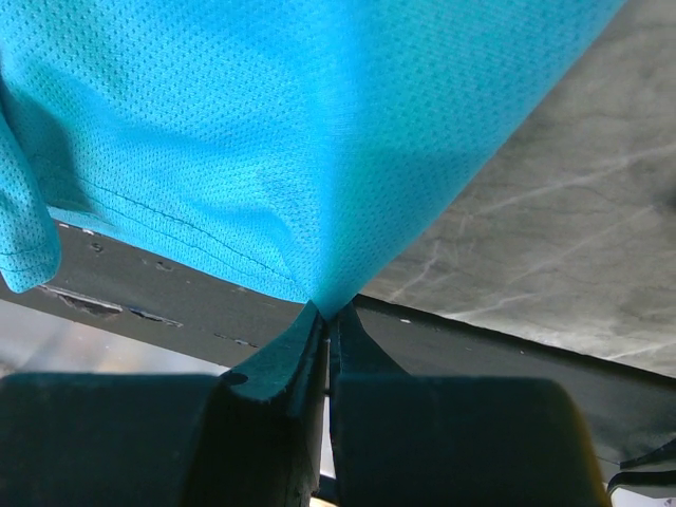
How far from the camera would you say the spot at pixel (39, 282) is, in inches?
It's about 5.1 inches away.
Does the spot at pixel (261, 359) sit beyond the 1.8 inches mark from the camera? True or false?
true
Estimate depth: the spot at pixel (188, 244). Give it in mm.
134 millimetres or so.
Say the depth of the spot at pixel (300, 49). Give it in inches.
Roughly 2.9 inches from the viewpoint.
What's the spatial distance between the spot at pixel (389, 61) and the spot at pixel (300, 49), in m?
They're about 0.017 metres apart.
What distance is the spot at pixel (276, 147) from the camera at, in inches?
3.8 inches from the camera.
